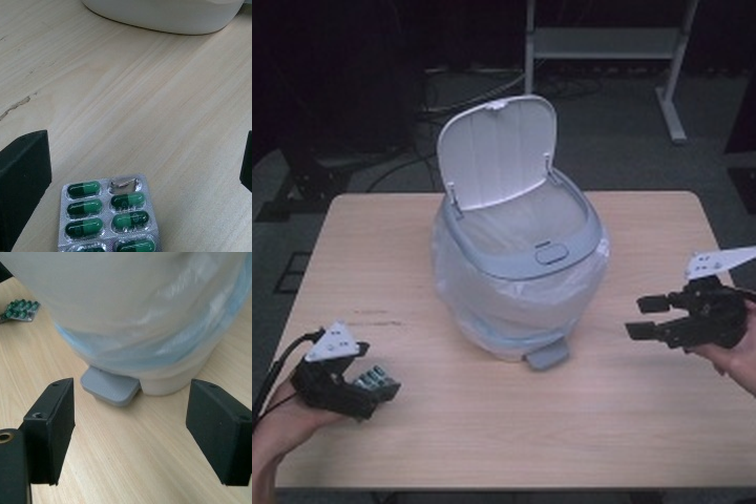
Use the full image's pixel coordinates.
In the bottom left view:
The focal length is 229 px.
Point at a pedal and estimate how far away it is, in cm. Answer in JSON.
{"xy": [111, 386], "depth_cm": 25.6}
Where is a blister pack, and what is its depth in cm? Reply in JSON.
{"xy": [18, 309], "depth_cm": 42.8}
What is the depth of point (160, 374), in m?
0.217
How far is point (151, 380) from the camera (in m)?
0.235
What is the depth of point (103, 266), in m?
0.126
